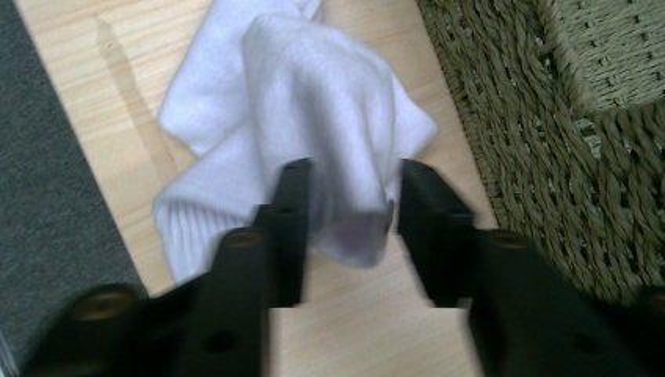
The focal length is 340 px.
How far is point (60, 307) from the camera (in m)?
0.749
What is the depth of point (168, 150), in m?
0.163
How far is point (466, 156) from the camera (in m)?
0.178
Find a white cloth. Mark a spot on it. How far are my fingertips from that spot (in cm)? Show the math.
Where the fingertips would meet: at (362, 194), depth ≈ 11.2 cm
White cloth: at (284, 95), depth ≈ 11.1 cm
Forward = object depth − fingertip depth = 11.1 − 11.2 = -0.1 cm
Right of the fingertips ≈ -2.5 cm
Down from the fingertips ≈ -3.2 cm
Distance = √(forward² + right² + down²) = √((-0.1)² + (-2.5)² + (-3.2)²) = 4.1 cm
